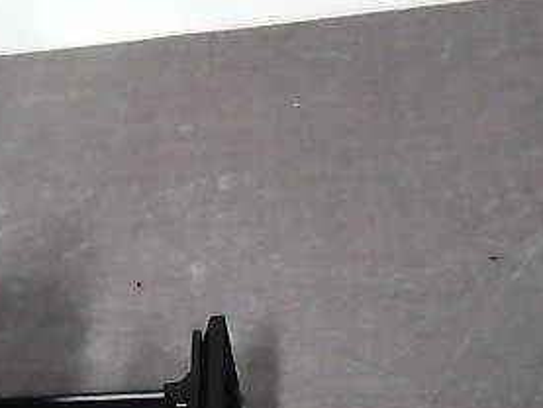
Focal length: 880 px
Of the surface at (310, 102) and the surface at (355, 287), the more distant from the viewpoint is the surface at (310, 102).
